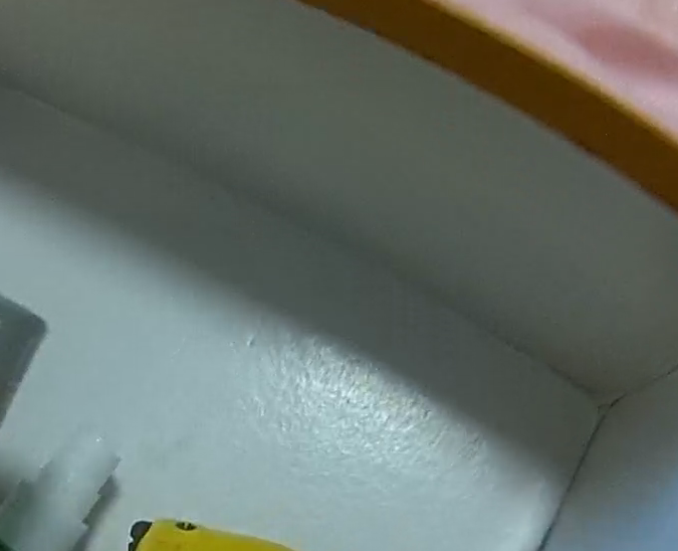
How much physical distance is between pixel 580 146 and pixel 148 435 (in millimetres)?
141

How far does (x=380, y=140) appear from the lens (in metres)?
0.182

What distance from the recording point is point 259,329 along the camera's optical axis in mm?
225

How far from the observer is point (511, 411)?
225 millimetres

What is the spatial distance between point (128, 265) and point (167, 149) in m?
0.040

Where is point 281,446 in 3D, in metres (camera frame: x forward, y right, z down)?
(0.213, -0.016, 0.049)

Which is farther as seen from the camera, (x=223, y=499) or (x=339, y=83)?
(x=223, y=499)

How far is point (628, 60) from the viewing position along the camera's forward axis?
0.955 ft

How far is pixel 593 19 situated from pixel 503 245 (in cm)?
16.2

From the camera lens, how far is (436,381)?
22.6cm

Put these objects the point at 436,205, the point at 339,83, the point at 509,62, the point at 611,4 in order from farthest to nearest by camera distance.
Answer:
the point at 611,4, the point at 436,205, the point at 339,83, the point at 509,62

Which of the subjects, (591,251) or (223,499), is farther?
(223,499)

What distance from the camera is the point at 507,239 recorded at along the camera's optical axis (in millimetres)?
189

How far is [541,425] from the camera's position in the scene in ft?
0.736

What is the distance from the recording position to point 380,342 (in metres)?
0.228

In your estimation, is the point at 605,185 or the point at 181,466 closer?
the point at 605,185

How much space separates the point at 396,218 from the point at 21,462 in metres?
0.128

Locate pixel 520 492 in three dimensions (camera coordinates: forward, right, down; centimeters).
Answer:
(21.6, 5.6, 6.2)

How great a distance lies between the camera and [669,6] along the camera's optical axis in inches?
11.95

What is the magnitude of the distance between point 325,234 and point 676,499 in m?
0.130

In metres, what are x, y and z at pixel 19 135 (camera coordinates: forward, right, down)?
(0.242, -0.107, -0.052)

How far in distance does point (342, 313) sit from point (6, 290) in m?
0.105

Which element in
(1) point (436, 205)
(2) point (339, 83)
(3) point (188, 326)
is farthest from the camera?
(3) point (188, 326)
